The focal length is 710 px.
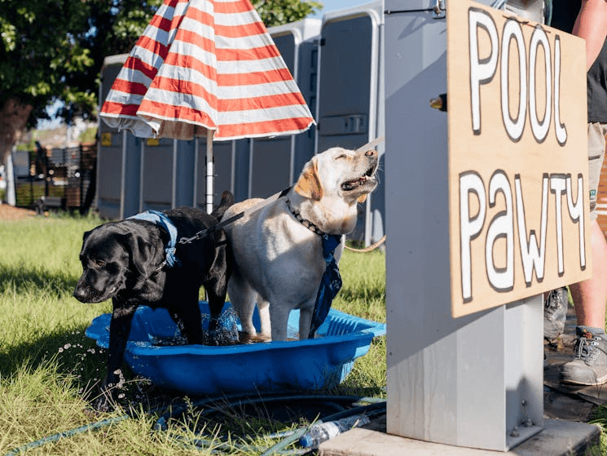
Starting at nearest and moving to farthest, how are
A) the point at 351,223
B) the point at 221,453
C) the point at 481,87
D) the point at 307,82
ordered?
the point at 481,87, the point at 221,453, the point at 351,223, the point at 307,82

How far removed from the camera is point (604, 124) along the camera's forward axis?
135 inches

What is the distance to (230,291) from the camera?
4.20m

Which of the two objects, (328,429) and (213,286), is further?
(213,286)

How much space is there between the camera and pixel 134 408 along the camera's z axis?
2852 mm

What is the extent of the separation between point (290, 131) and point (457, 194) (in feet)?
9.37

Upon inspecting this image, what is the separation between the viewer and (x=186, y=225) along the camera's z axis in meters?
3.60

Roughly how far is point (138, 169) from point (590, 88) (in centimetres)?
1071

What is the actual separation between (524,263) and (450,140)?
522 mm

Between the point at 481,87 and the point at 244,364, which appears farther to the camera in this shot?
the point at 244,364

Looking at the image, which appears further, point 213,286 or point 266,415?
point 213,286

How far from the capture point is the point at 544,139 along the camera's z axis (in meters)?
2.18

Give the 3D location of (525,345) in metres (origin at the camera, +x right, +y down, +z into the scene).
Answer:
(0.71, 0.37, 2.26)

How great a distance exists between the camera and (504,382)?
2.02m

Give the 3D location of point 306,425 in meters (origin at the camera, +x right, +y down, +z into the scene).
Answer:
(0.01, 0.70, 2.52)

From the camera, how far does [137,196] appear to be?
13.2 metres

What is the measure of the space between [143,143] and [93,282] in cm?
1011

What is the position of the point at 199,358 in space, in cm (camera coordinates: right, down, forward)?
(-42, 53, 289)

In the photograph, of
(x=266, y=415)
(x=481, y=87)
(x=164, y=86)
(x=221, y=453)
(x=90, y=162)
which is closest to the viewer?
(x=481, y=87)

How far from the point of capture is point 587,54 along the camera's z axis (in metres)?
3.14

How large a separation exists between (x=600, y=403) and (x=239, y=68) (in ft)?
9.50

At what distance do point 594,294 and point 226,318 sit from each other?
205cm

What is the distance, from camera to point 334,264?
3.47 meters
